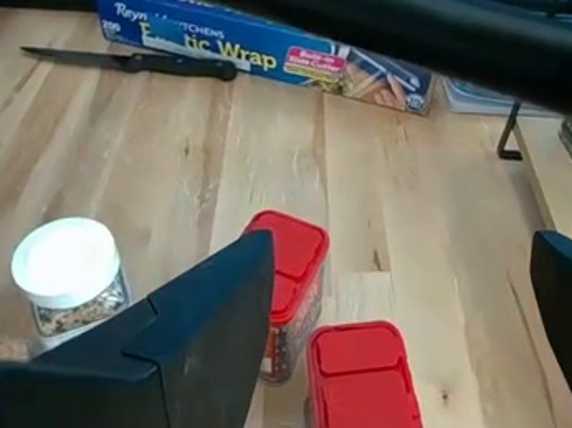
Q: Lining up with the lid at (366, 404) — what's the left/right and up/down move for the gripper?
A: left by 0.6 cm / down by 13.1 cm
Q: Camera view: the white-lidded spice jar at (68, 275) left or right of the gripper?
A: left
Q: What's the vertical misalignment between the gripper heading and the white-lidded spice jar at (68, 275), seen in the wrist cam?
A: down by 7.9 cm
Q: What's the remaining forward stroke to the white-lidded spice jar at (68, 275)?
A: about 11.4 cm
